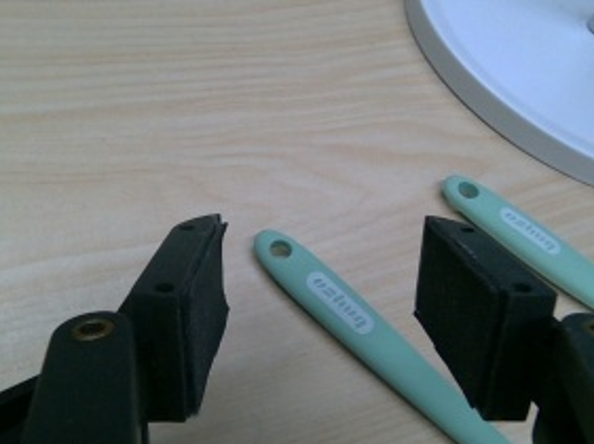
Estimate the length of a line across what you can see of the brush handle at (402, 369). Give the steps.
Real size ≈ 1.3 cm
Edge pixels: (390, 383), (418, 352)
Size in pixels = sqrt((418 - 390)^2 + (383 - 352)^2) = 42 px
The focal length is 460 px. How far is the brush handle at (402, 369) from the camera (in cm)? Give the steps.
Distance = focal length * real size / size in pixels = 460 * 1.3 / 42 = 14.2 cm
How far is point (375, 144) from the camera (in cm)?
18.4
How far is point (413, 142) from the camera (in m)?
0.19
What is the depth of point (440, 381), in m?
0.13
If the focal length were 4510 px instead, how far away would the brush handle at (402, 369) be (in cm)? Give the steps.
Distance = focal length * real size / size in pixels = 4510 * 1.3 / 42 = 139.6 cm
